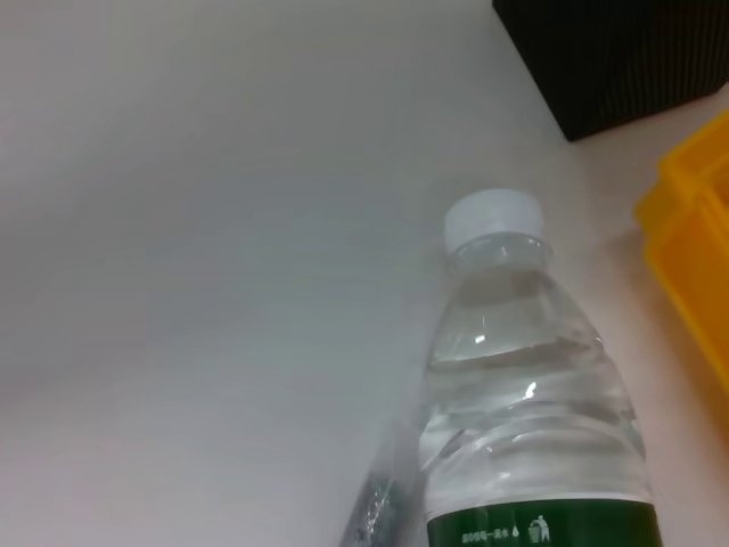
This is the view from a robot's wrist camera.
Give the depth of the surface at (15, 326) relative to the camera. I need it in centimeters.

22.9 centimeters

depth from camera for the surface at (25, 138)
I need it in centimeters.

25.2 centimeters

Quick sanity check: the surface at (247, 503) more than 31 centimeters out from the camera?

No

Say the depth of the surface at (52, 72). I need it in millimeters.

262 millimeters

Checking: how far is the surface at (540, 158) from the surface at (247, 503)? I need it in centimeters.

16.1 centimeters

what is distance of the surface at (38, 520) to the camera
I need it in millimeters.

210 millimeters

